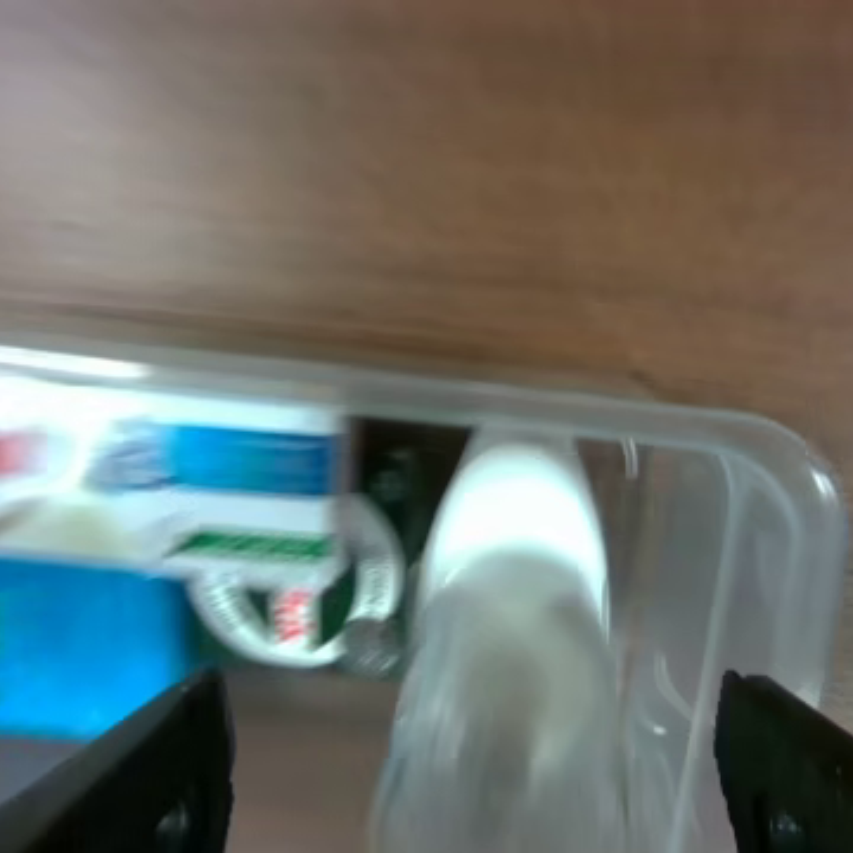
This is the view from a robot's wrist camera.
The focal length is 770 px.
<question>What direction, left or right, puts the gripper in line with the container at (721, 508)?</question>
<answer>The answer is right.</answer>
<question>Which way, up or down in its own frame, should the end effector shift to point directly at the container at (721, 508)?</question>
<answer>It's down in the gripper's frame.</answer>
